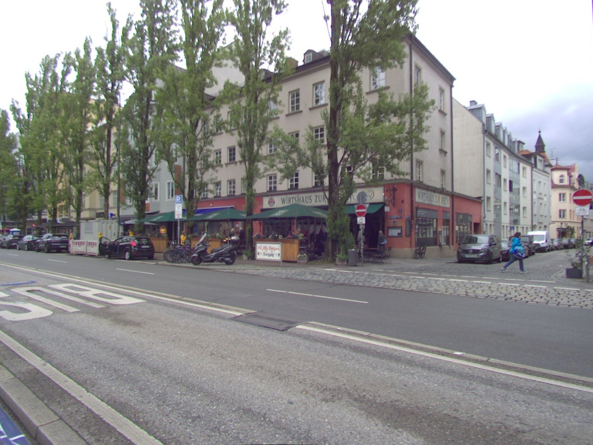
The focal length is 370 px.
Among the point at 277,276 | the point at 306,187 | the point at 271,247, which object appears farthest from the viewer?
the point at 306,187

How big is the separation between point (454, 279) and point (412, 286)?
215cm

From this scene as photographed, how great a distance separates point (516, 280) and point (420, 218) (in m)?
13.5

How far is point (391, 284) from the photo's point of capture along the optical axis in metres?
11.4

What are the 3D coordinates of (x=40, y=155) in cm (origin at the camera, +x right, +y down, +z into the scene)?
(-3049, -770, 4282)

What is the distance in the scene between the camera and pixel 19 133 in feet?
174

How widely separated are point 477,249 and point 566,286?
496 inches

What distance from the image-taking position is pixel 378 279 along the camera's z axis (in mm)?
12768

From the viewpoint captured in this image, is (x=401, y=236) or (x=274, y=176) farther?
(x=274, y=176)

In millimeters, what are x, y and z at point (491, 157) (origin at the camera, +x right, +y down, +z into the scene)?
(20699, -6765, 40278)

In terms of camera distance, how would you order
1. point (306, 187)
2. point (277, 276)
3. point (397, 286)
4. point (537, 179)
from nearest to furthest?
1. point (397, 286)
2. point (277, 276)
3. point (306, 187)
4. point (537, 179)

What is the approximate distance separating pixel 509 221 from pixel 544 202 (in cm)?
2070

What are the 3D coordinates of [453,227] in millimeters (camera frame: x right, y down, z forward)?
(12413, 420, 29894)

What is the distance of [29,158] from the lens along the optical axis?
47942 mm

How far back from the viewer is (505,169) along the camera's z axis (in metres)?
45.9

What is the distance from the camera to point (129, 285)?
34.5 feet

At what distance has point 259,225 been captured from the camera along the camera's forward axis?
1207 inches

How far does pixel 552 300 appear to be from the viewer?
881cm

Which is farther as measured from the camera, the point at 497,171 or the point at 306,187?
the point at 497,171

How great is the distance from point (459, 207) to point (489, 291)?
23390mm

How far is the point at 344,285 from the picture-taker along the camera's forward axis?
1158 centimetres

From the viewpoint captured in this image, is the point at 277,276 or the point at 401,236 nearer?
the point at 277,276

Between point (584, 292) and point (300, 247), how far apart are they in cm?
1203
